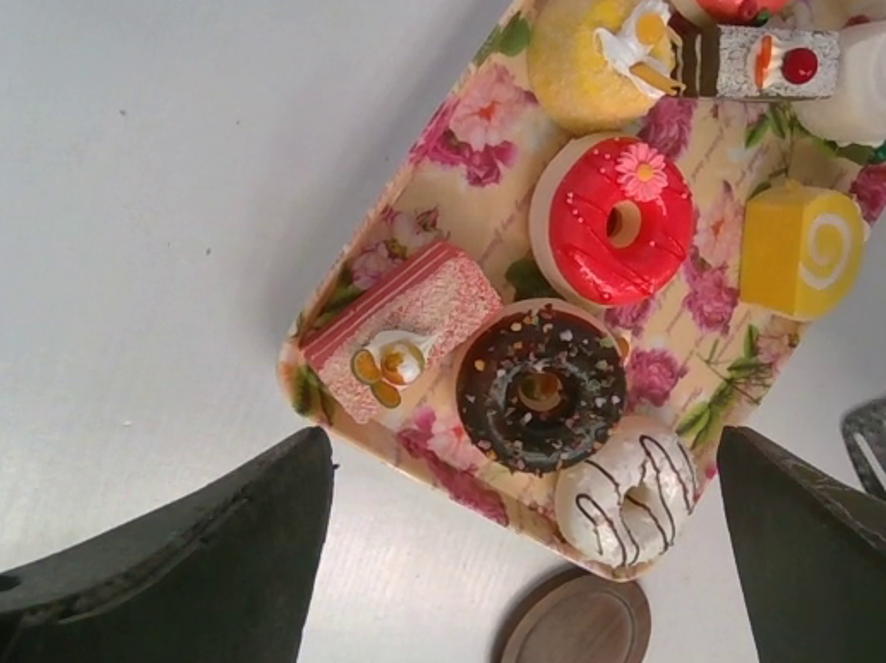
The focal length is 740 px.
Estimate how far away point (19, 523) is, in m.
0.24
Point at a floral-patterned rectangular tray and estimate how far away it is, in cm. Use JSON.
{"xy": [463, 129], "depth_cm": 27.5}
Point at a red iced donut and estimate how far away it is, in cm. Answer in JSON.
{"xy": [612, 218], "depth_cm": 30.1}
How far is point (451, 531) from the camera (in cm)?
32.0
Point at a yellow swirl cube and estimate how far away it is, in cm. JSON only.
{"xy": [802, 249], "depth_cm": 32.4}
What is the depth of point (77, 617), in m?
0.07
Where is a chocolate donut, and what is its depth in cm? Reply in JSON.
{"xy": [544, 389], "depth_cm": 28.8}
